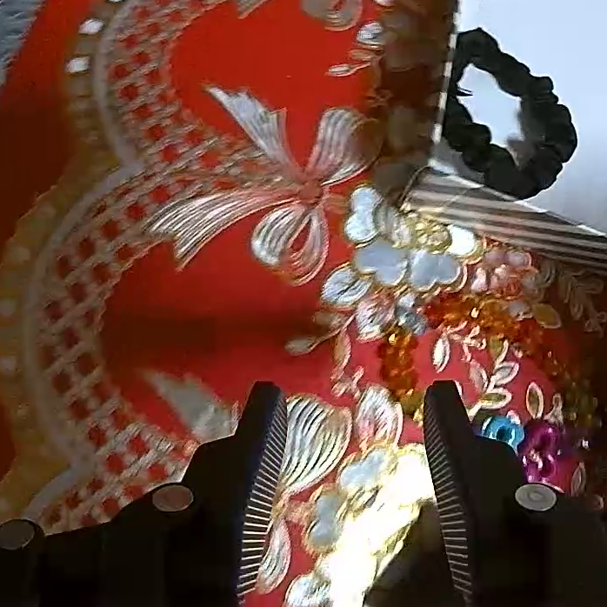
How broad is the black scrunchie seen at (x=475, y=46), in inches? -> It's about 2.1 inches across.
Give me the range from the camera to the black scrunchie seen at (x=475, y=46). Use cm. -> It's roughly 19.9 centimeters from the lens.
